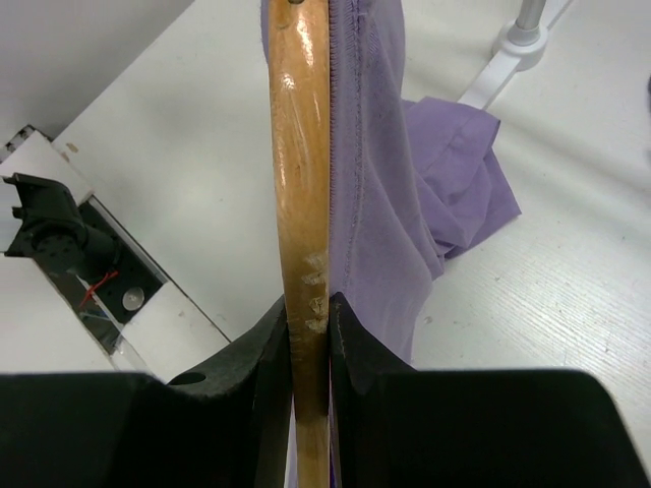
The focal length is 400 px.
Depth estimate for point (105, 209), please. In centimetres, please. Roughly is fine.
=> It's 58 cm away.
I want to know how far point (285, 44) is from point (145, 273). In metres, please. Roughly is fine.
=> Around 0.50 m, point to point.
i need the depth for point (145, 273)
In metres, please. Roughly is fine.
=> The camera is 0.52 m from point (145, 273).
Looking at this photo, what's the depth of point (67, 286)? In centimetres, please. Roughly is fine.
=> It's roughly 55 cm from the lens.
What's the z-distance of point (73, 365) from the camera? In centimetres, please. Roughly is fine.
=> I'd say 51 cm.
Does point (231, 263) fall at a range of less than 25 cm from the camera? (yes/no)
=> No.
